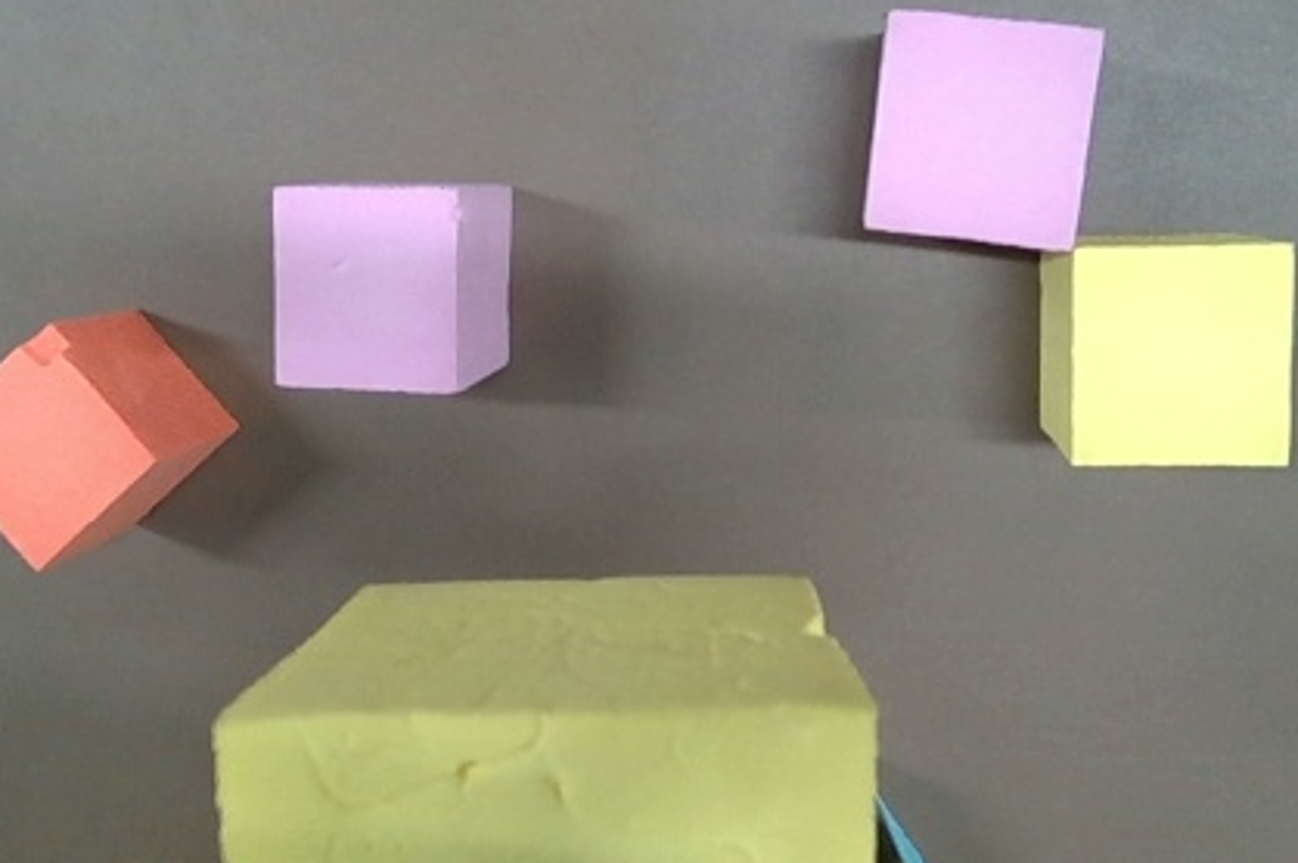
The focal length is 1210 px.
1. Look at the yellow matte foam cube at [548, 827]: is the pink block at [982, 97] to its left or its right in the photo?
right
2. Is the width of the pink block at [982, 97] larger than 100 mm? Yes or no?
no
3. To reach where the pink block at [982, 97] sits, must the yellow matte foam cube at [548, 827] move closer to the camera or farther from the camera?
farther
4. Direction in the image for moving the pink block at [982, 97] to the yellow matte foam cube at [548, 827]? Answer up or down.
down
